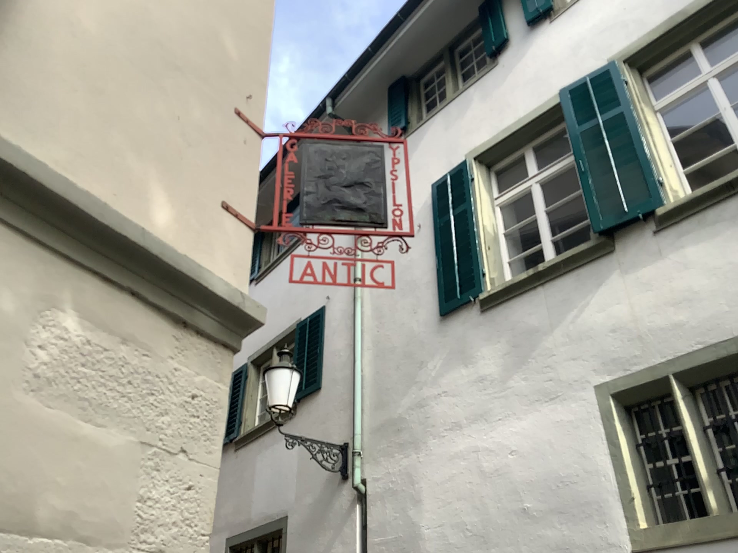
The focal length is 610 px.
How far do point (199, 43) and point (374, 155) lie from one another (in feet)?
3.05

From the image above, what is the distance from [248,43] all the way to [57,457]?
2.22 m

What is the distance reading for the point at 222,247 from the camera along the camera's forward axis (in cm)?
243

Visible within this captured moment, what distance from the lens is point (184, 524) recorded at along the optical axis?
1884mm

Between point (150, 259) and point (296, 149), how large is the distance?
112 centimetres

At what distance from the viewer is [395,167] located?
9.41ft

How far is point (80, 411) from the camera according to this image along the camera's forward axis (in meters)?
1.69

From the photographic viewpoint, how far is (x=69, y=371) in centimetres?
170

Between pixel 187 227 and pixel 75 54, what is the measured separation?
0.69 meters

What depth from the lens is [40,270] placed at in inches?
67.1

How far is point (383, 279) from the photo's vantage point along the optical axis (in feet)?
8.59

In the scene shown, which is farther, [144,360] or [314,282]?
[314,282]

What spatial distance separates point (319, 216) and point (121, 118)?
2.97 feet

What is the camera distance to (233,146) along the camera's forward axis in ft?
8.96

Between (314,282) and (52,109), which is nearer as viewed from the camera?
(52,109)

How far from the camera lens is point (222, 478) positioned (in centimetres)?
216

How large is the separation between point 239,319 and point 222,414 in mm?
367

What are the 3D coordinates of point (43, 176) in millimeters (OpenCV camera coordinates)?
(-895, -283, 1715)

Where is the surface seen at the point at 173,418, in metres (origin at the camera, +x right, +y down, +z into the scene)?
(-0.61, 0.45, 1.97)

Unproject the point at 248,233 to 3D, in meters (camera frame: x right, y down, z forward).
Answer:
(-0.49, -0.19, 2.62)
